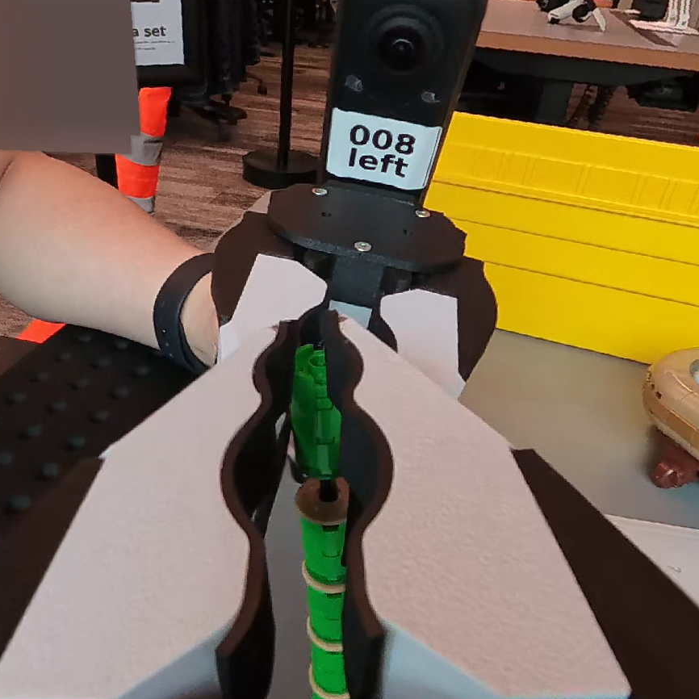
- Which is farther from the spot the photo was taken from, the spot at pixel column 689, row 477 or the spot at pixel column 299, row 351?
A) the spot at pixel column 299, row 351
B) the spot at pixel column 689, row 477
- B)
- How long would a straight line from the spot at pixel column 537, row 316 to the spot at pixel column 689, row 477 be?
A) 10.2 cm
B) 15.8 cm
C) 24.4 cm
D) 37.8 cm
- B)
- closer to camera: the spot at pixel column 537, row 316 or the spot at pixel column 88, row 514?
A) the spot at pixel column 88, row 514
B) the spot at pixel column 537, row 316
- A)
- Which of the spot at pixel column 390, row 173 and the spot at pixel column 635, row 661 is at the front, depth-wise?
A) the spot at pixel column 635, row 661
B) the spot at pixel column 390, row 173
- A)
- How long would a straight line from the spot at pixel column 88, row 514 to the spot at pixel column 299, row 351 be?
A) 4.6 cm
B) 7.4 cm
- B)
